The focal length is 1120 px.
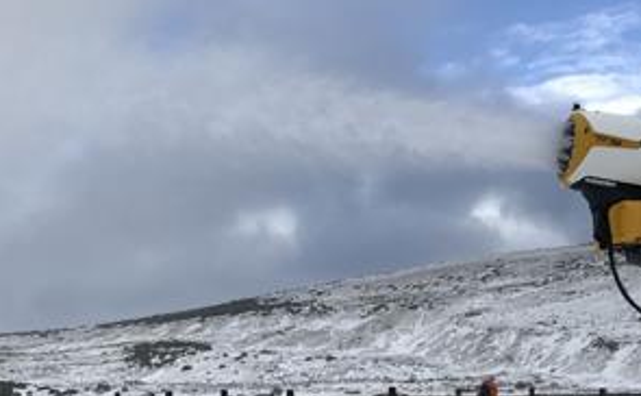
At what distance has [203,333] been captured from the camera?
70805 millimetres

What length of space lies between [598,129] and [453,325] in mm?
51418

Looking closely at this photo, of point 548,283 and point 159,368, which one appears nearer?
point 159,368

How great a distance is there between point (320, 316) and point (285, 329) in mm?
3881

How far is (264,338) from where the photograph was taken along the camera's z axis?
65.4 meters

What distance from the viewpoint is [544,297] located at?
68029 mm

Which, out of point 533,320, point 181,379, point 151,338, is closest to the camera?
point 181,379

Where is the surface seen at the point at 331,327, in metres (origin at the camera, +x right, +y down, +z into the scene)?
(0.63, 7.62, 66.18)

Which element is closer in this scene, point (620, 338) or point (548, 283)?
point (620, 338)

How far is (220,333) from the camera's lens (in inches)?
2752

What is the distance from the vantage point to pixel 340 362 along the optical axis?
52.9 metres

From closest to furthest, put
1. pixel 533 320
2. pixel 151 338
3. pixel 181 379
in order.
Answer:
pixel 181 379, pixel 533 320, pixel 151 338

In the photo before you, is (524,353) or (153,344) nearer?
(524,353)

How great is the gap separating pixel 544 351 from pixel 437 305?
16865mm

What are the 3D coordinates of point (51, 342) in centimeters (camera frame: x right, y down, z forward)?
(-1849, 992, 7572)

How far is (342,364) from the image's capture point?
52.1 metres

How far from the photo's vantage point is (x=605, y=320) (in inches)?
2249

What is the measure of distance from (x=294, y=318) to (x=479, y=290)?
12.4 meters

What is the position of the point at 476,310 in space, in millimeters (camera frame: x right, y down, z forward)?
(8935, 6456, 65352)

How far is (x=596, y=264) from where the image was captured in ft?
259

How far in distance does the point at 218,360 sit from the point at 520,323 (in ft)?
52.3

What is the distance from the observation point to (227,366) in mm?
52823

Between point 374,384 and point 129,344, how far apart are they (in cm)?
2805
